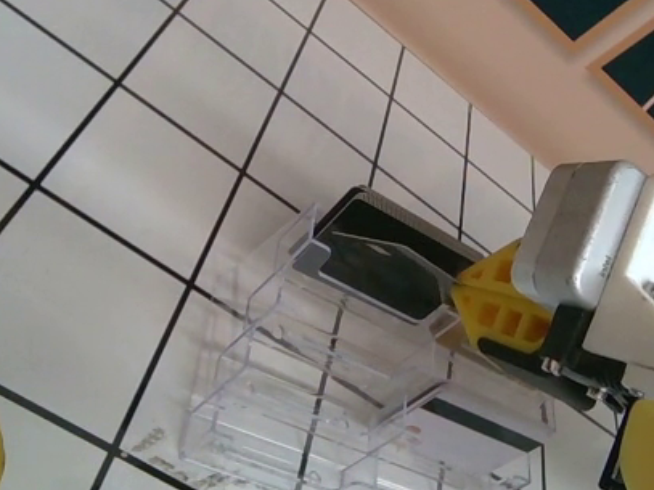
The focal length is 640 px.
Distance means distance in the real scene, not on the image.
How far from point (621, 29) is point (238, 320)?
1.662 feet

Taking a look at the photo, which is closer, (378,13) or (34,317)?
(34,317)

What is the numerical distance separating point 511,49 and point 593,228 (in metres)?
0.557

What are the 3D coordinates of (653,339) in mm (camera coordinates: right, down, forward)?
(77, 22, 154)

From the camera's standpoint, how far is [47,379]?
11.30 inches

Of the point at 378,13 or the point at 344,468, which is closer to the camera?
the point at 344,468

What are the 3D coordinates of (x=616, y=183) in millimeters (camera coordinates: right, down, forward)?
(75, -16, 166)

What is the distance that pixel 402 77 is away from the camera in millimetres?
623

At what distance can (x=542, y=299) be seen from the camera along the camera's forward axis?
176 mm

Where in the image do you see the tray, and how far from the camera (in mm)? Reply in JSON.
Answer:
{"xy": [339, 404], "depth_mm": 388}

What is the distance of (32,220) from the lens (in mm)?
316

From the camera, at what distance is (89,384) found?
0.299m

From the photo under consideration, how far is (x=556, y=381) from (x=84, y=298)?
22.1 cm

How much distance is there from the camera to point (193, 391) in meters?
0.331

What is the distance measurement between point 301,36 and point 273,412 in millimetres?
334

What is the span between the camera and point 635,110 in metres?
0.691

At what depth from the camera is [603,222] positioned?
0.540 feet

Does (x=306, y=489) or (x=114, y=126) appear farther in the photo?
(x=114, y=126)
